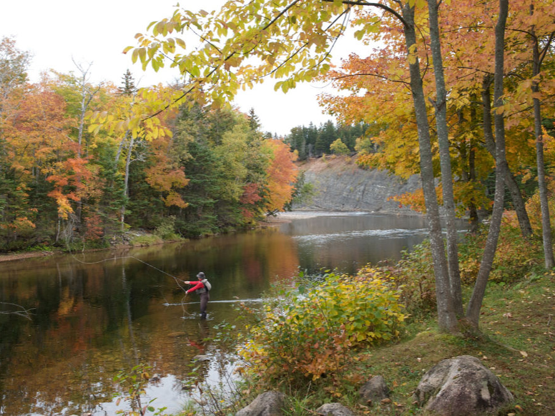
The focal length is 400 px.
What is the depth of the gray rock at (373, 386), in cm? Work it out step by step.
Opposite edges: (358, 390), (389, 390)
Physical size ≈ 30.0 cm
Size in the image = 389 - 358 = 31 px
Distance from the camera = focal length × physical size / size in the image = 400 × 30.0 / 31 = 387.1 cm
